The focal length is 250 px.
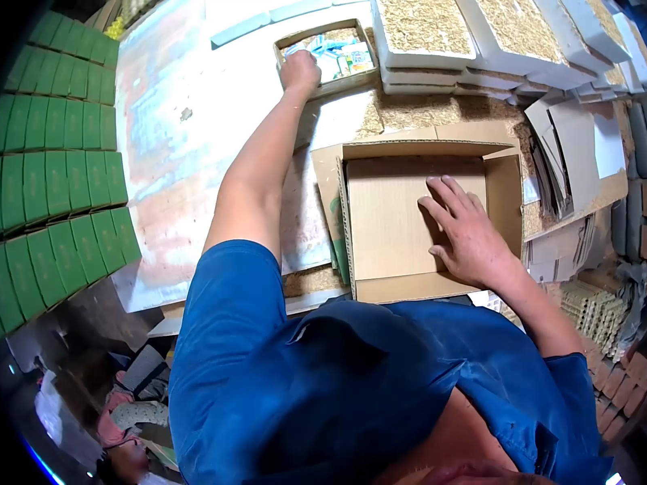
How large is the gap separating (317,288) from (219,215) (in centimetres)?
56.9

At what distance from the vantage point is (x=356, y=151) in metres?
0.359

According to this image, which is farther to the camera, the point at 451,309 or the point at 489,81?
the point at 489,81

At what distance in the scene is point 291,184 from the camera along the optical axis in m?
0.612

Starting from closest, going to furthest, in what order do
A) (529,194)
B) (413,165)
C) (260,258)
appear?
(260,258) → (413,165) → (529,194)

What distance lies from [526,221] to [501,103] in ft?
1.284

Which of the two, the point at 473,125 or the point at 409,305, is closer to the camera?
the point at 409,305

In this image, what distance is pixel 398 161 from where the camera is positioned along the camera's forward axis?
36.2 centimetres

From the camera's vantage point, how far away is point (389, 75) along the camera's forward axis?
43.2cm

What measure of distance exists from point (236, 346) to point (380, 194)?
293 millimetres

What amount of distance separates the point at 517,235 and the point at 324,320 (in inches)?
11.87

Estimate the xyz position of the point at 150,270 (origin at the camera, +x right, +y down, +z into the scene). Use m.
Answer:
(-0.601, 0.095, 0.701)

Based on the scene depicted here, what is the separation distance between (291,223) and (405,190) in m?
0.344

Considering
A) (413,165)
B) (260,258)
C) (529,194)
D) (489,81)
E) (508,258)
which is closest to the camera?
(260,258)

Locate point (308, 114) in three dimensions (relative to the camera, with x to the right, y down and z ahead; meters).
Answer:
(-0.045, -0.323, 0.572)

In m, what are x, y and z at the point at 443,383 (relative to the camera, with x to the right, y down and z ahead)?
(0.090, 0.111, 0.154)

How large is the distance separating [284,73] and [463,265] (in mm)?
479

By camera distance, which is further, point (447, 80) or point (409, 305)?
point (447, 80)

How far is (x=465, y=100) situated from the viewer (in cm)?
49.3

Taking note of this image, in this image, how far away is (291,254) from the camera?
25.66 inches

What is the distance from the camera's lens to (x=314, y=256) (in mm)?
650

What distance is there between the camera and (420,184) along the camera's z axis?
0.365 meters

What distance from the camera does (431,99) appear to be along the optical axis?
52.1cm
